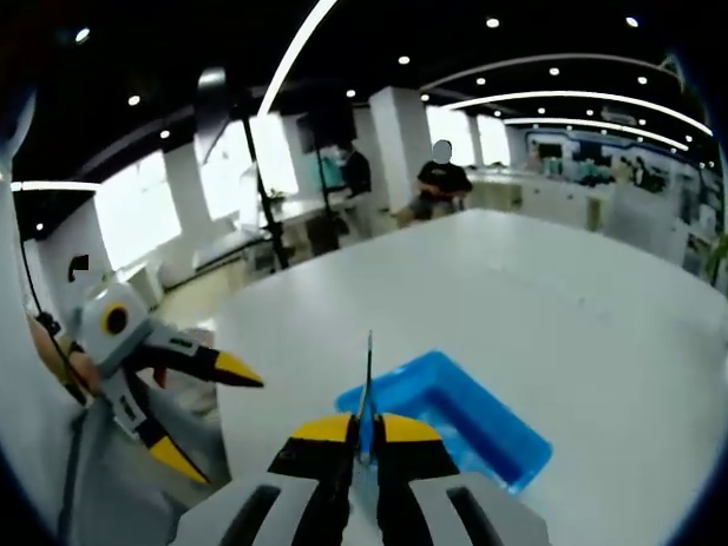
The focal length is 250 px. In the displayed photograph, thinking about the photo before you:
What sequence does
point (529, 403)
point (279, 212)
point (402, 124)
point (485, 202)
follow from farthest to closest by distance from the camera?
point (402, 124)
point (485, 202)
point (279, 212)
point (529, 403)

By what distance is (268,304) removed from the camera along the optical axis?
1.812 ft

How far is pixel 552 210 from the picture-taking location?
77.45 inches

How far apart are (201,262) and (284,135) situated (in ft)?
12.585

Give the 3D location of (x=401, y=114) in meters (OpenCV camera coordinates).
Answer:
(0.609, -2.596, 3.458)

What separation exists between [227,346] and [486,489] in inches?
19.29

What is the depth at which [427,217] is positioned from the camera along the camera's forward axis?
2.395m

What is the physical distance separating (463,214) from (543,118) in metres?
5.759

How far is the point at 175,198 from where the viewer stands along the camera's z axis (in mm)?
3060

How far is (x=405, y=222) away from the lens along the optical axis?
2470 millimetres

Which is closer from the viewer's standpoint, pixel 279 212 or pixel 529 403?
pixel 529 403

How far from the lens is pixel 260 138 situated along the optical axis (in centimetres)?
345.4

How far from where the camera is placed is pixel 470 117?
4.552 metres

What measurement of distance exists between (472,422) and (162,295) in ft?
14.660

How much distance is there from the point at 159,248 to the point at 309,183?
282.8 centimetres

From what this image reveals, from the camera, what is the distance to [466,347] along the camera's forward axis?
1.042 ft

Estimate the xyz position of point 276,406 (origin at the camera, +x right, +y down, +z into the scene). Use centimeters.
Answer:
(-11.4, 17.1, 27.5)

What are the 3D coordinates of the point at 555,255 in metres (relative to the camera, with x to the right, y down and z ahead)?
(0.510, -0.058, 0.525)

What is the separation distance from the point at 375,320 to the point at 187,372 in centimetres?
31.0

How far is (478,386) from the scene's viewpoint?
195 millimetres

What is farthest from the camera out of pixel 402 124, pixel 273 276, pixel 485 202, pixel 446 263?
pixel 402 124
